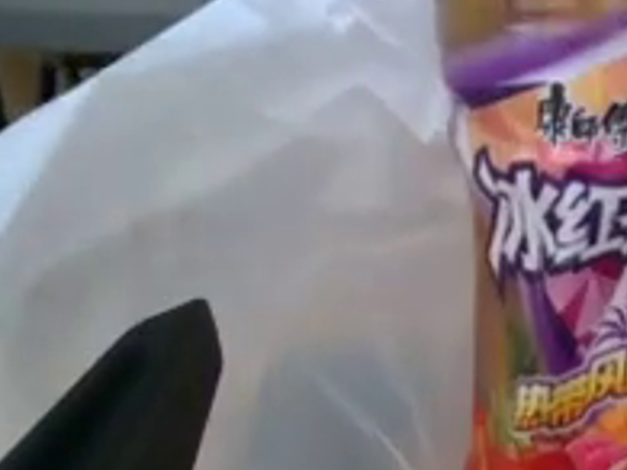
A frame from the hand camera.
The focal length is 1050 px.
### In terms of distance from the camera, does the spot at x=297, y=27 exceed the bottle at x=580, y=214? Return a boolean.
True

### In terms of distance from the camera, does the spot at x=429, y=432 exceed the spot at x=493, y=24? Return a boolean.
True

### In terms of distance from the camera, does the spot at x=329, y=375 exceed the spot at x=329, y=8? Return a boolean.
True

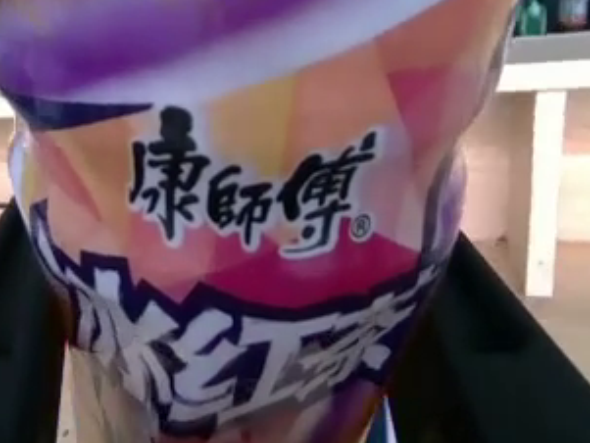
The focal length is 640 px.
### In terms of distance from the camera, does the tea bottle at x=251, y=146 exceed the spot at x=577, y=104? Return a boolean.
False

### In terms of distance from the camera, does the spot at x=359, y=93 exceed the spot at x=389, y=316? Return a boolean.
False

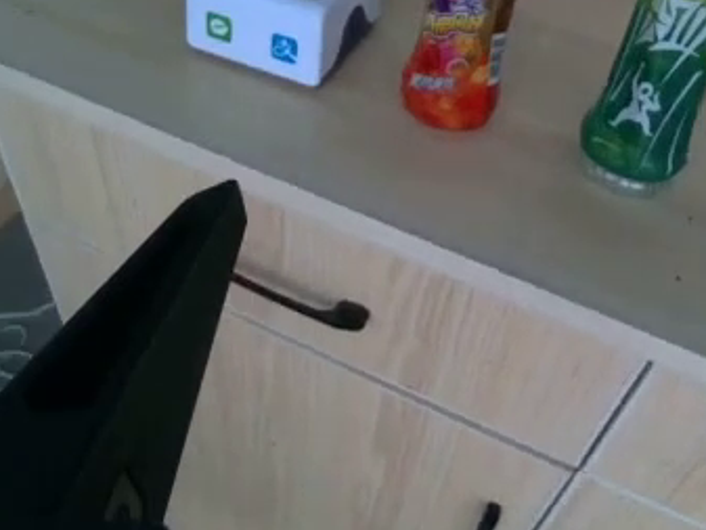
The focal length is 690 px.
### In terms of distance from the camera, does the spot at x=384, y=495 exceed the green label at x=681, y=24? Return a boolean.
True

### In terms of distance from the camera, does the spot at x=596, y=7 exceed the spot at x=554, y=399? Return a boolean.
True

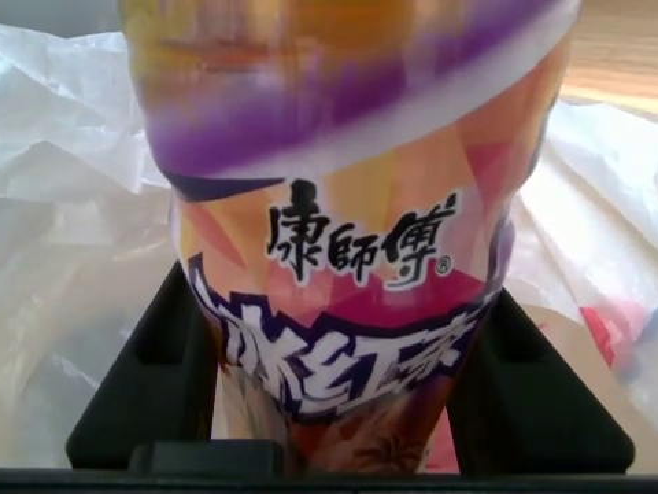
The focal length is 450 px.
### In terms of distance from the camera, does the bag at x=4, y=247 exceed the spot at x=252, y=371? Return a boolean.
True

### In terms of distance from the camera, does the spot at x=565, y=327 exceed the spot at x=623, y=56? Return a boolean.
False

